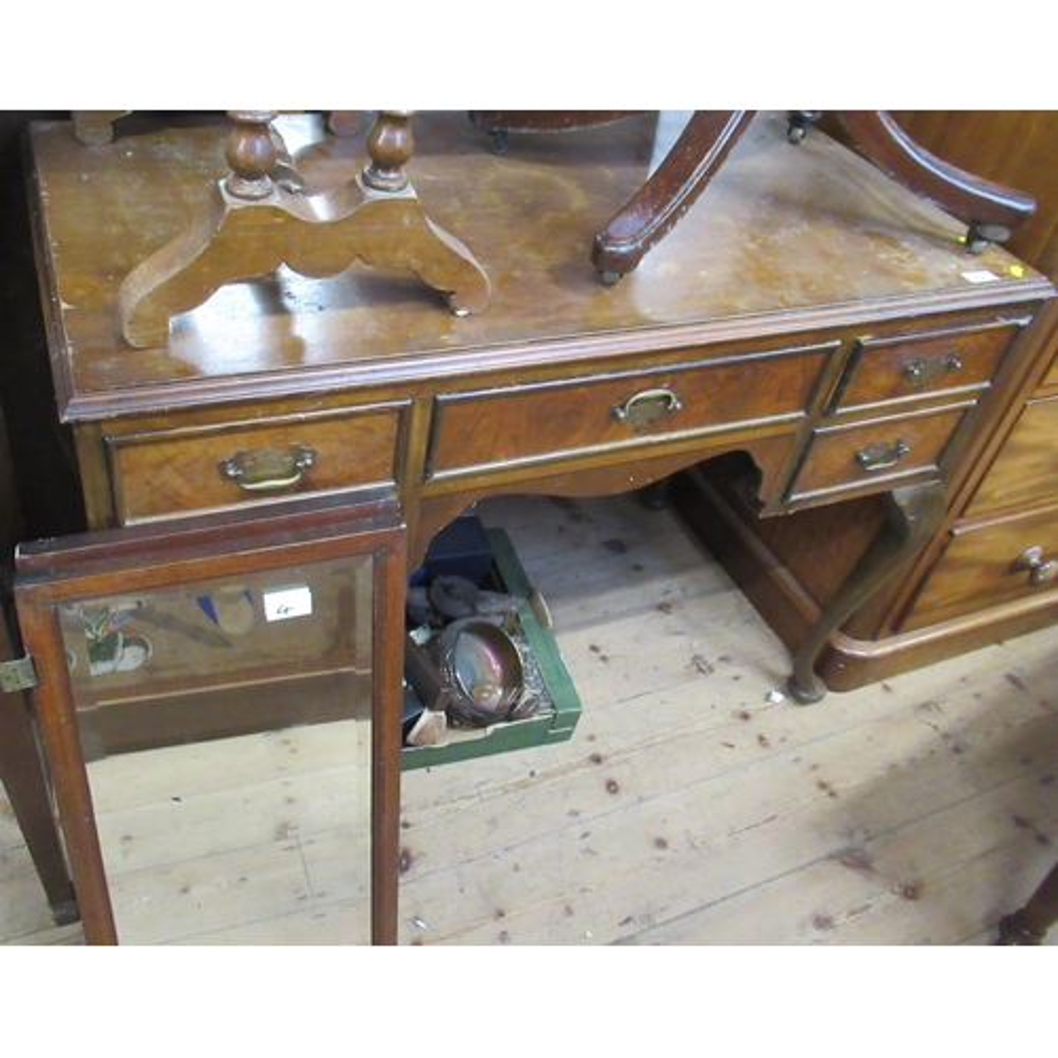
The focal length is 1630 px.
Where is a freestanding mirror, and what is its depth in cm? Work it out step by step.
Pixel: (223, 724)
Edges: (206, 521), (244, 940)
Apparent size = √((244 − 206)² + (940 − 521)²) = 421 px
Actual size ≈ 43.8 cm
Depth = focal length × actual size / apparent size = 1630 × 43.8 / 421 = 169.6 cm
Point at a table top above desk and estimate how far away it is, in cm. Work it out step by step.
Pixel: (513, 231)
Edges: (47, 274), (1046, 282)
Apparent size = √((1046 − 47)² + (282 − 274)²) = 999 px
Actual size ≈ 105.8 cm
Depth = focal length × actual size / apparent size = 1630 × 105.8 / 999 = 172.6 cm
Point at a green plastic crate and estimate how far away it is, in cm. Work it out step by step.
Pixel: (551, 671)
Edges: (489, 756), (513, 544)
Apparent size = √((513 − 489)² + (756 − 544)²) = 213 px
Actual size ≈ 29.0 cm
Depth = focal length × actual size / apparent size = 1630 × 29.0 / 213 = 221.9 cm
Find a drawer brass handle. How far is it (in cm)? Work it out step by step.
Pixel: (267, 468)
Edges: (221, 475), (314, 460)
Apparent size = √((314 − 221)² + (475 − 460)²) = 94 px
Actual size ≈ 9.2 cm
Depth = focal length × actual size / apparent size = 1630 × 9.2 / 94 = 159.5 cm
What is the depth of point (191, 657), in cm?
167.0
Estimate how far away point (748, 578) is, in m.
2.560
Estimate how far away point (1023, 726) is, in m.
2.444
